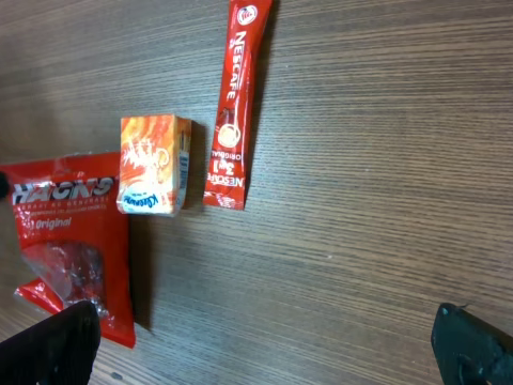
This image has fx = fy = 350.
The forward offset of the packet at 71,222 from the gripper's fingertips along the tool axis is 0.17 metres.
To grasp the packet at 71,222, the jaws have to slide left.
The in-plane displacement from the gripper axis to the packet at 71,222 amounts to 0.16 metres left and 0.07 metres down.
